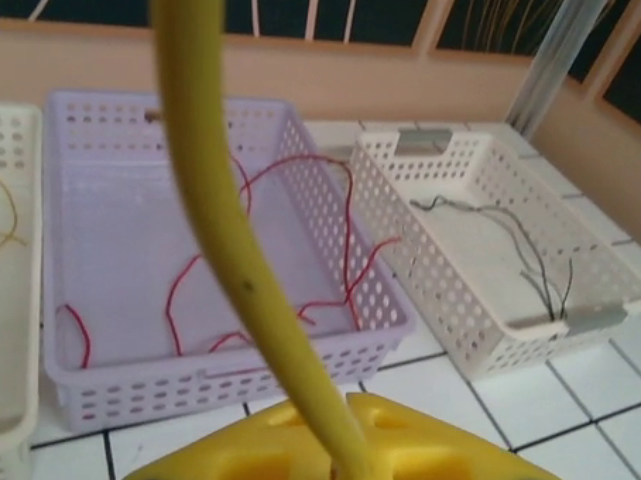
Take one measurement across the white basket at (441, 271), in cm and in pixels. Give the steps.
Real size: about 29.0 cm
Edge pixels: (422, 131), (570, 348)
Apparent size = sqrt((570 - 422)^2 + (348 - 131)^2) = 263 px
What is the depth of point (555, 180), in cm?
84.3
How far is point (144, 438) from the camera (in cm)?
38.4
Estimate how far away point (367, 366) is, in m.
0.445
